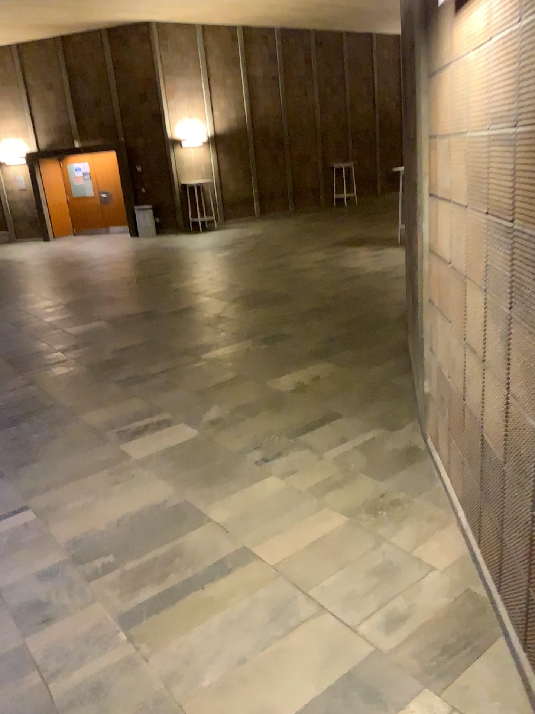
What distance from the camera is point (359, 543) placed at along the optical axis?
2.48 m

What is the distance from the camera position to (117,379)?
15.6 feet

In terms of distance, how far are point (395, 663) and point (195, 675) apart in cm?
65

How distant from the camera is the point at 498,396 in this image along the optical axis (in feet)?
6.05

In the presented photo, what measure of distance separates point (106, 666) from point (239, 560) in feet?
2.17

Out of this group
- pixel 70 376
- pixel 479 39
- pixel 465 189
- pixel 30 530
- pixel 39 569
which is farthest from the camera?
pixel 70 376

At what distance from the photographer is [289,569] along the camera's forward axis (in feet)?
7.77

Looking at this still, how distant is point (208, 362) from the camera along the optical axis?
4.93 m

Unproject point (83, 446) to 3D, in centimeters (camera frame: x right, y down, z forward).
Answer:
(-112, 59, 363)

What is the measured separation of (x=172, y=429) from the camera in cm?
376

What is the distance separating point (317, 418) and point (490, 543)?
70.4 inches

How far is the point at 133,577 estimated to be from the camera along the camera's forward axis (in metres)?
2.40

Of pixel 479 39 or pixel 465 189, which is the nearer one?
pixel 479 39

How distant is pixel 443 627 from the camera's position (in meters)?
2.00

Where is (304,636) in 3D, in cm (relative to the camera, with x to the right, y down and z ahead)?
(13, 98, 203)

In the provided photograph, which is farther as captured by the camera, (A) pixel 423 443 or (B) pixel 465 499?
(A) pixel 423 443

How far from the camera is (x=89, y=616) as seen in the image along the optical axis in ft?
7.27

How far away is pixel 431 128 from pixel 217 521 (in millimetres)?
1984

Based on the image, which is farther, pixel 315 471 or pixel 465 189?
pixel 315 471

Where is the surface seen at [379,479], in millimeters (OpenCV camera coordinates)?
(561, 650, 2949)

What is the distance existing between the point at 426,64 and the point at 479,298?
1303 millimetres

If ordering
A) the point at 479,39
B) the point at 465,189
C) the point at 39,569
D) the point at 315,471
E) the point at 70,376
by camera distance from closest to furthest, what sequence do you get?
the point at 479,39
the point at 465,189
the point at 39,569
the point at 315,471
the point at 70,376

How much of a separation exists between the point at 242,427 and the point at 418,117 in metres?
2.05
